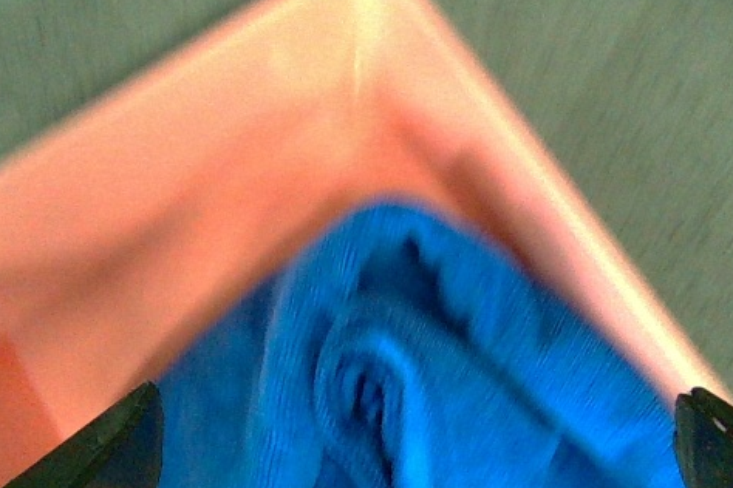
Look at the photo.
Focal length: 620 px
The distance separating the towel at (399, 408) from the fingertips is 126 millimetres.
